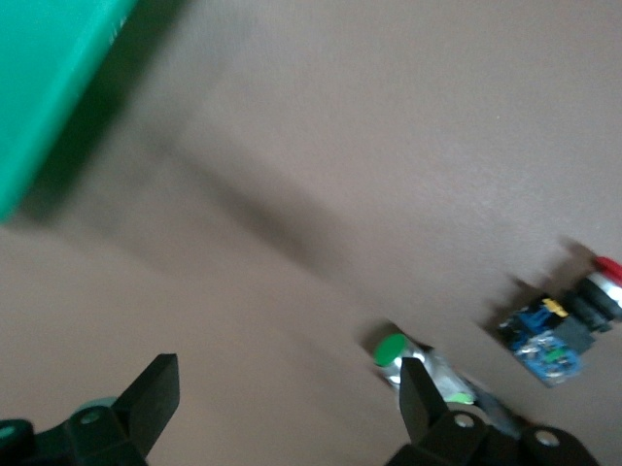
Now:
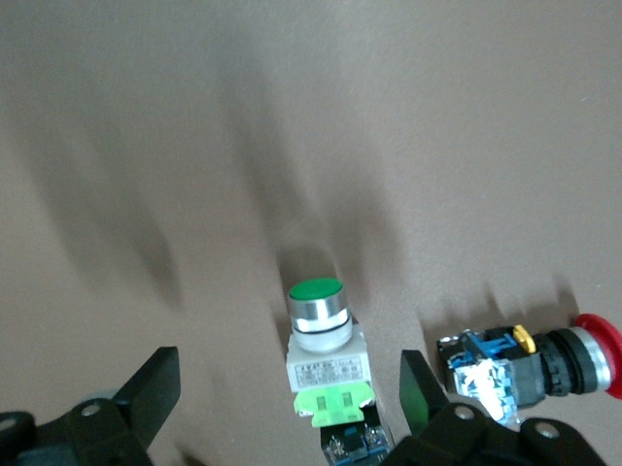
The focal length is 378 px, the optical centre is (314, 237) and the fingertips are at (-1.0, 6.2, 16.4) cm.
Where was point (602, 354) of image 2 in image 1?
[617, 290]
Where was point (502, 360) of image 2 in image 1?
[547, 332]
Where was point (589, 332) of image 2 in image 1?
[602, 274]
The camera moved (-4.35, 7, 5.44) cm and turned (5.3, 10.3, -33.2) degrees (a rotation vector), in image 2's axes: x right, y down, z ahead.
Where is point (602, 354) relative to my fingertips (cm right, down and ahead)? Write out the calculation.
In image 1: (617, 290)
Lens distortion: small
Without the rotation = (617, 290) rotated by (-5.3, -10.3, 33.2) degrees = (451, 446)
Shift in x = 451 − 602 = -151 px
Pixels from centre = 451 − 314 = 137 px
Depth = (focal length × move right − pixels from centre × move ahead) ÷ shift = (378 × (-4.35) − 137 × 5.44) ÷ (-151) = (-1644.3 − 745.28) ÷ (-151) = -2389.58 ÷ (-151) = 15.8 cm
Right of the camera ≈ 12.2 cm
Down from the camera ≈ 5.0 cm
Offset = (right, down, depth) − fingertips = (12.2, 5.0, 15.8) − (-1.0, 6.2, 16.4) = (13.2, -1.2, -0.6) cm
If I closed now, would that point be between the fingertips? no
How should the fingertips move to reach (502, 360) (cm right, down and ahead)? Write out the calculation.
In image 1: (547, 332)
Lens distortion: small
Without the rotation = (547, 332) rotated by (-5.3, -10.3, 33.2) degrees = (379, 451)
Shift in x = 379 − 502 = -123 px
Pixels from centre = 379 − 314 = 65 px
Depth = (focal length × move right − pixels from centre × move ahead) ÷ shift = (378 × (-4.35) − 65 × 5.44) ÷ (-123) = (-1644.3 − 353.6) ÷ (-123) = -1997.9 ÷ (-123) = 16.2 cm
Right of the camera ≈ 8.2 cm
Down from the camera ≈ 5.4 cm
Offset = (right, down, depth) − fingertips = (8.2, 5.4, 16.2) − (-1.0, 6.2, 16.4) = (9.2, -0.8, -0.2) cm
If I closed now, would that point be between the fingertips? no
